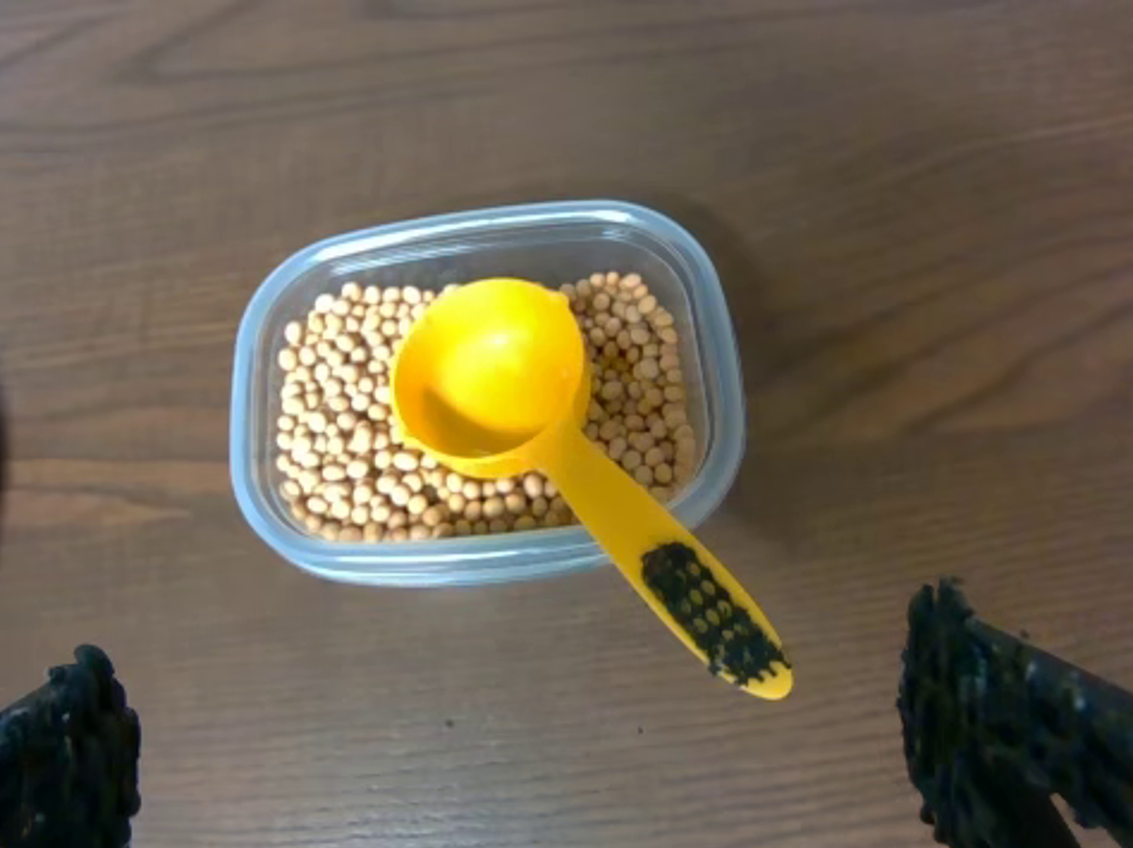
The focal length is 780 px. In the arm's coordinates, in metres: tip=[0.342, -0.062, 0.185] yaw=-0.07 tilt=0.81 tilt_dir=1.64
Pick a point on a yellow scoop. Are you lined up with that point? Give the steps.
Yellow scoop: at (491, 369)
Where the gripper would land, going straight down: (564, 724)
Offset right in the image: about -0.020 m
Offset up in the image: about 0.114 m
Image right, in the arm's axes = (cos(yaw), sin(yaw)) = (cos(-0.07), sin(-0.07)) = (0.998, -0.070)
Image up, in the arm's axes = (-sin(yaw), cos(yaw)) = (0.070, 0.998)
Move = offset right * image right + offset up * image up = -0.020 * (0.998, -0.070) + 0.114 * (0.070, 0.998) = (-0.012, 0.115) m
Goal = tip + move = (0.342, -0.062) + (-0.012, 0.115) = (0.330, 0.053) m
Length of the move = sqrt((-0.012)^2 + 0.115^2) = 0.116 m
Lined up (within 0.02 m)? 0.116 >= 0.02, so no
